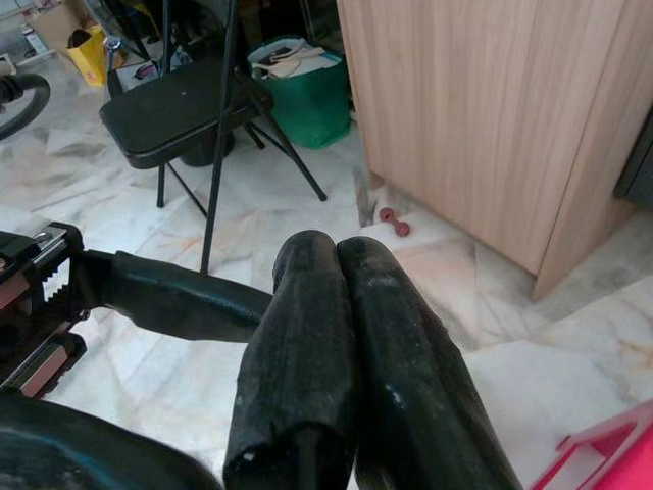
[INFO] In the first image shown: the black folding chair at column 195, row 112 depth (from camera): 1014 millimetres
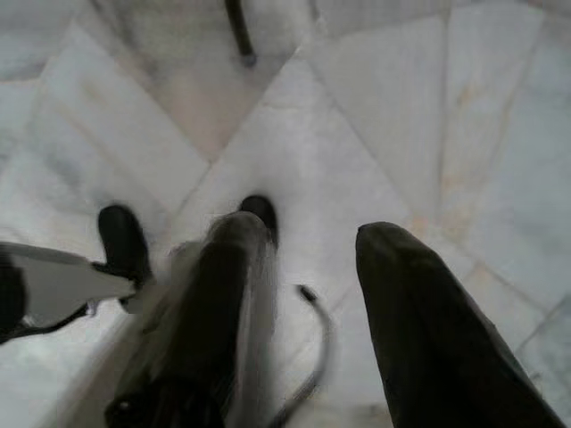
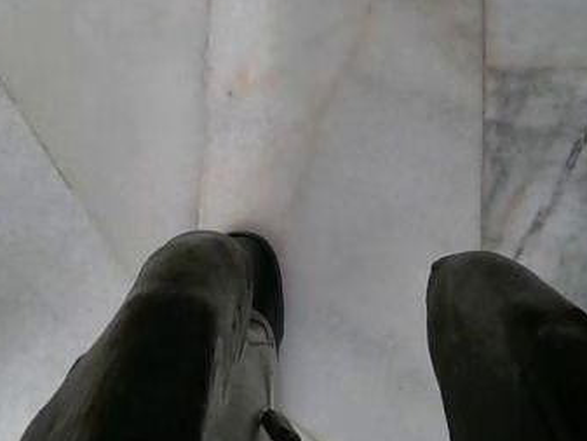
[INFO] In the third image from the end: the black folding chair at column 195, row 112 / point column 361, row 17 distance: 459 millimetres
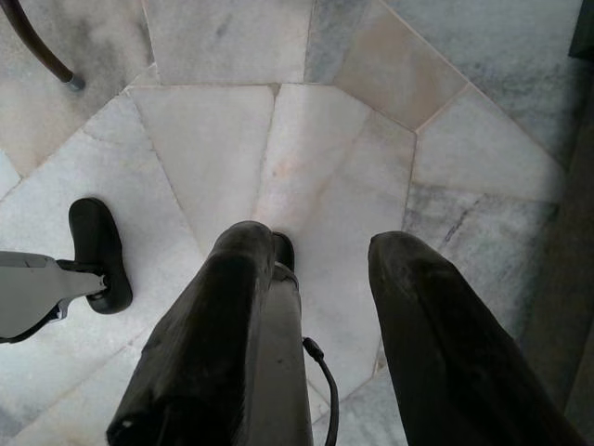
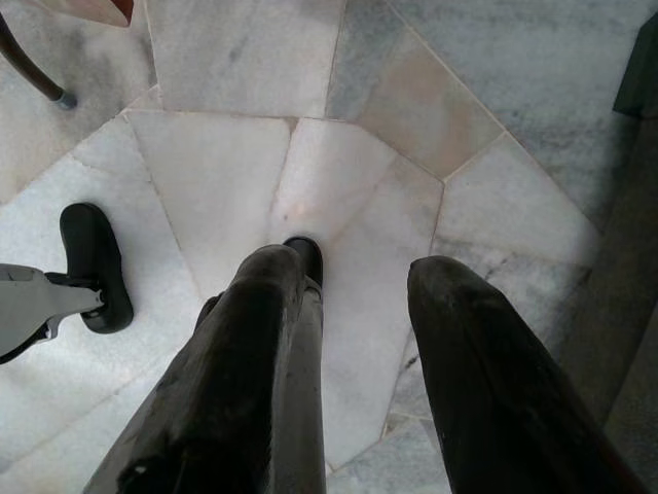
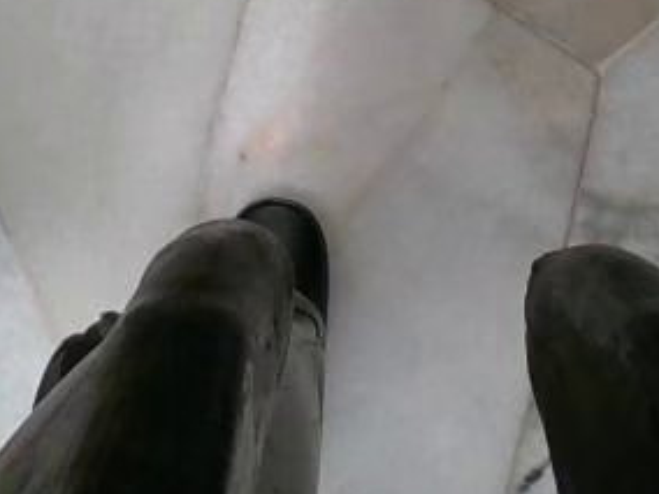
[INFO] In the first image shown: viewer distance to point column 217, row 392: 939 millimetres
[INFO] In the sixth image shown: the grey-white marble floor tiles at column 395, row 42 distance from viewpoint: 616 millimetres
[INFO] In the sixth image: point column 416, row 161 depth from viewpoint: 628 millimetres
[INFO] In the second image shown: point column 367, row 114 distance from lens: 602 millimetres
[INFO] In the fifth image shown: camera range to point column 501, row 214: 633 millimetres
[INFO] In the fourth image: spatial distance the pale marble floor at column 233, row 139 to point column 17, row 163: 370 millimetres
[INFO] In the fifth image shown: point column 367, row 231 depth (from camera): 632 millimetres
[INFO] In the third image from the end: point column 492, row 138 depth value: 619 millimetres
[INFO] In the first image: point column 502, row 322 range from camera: 903 millimetres
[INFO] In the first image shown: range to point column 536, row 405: 786 millimetres
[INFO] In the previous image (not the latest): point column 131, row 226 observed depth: 630 millimetres
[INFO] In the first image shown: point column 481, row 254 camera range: 1024 millimetres
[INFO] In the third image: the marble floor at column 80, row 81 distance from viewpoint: 627 millimetres
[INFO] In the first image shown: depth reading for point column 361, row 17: 819 millimetres
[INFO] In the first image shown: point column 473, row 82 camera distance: 686 millimetres
